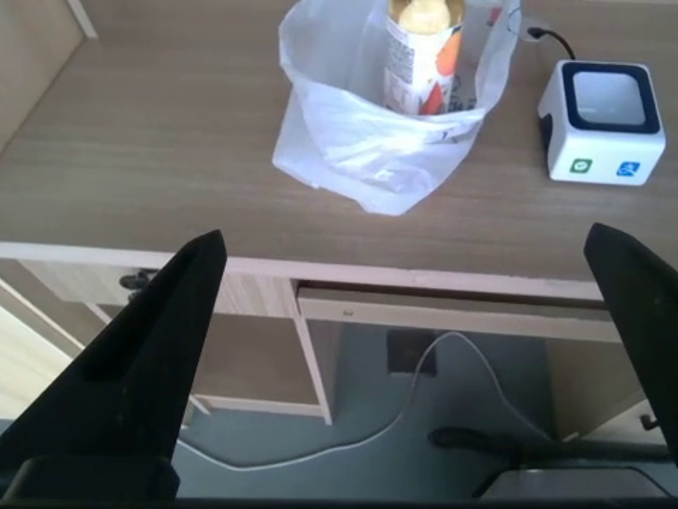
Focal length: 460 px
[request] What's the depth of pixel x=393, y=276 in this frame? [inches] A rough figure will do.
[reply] about 16 inches
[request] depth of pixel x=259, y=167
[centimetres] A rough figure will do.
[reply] about 47 centimetres
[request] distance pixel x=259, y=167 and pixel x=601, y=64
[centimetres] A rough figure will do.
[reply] about 34 centimetres
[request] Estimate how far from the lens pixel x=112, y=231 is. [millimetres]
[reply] about 432 millimetres
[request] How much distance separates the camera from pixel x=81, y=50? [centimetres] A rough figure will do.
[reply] about 60 centimetres
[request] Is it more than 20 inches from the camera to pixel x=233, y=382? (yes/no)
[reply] yes
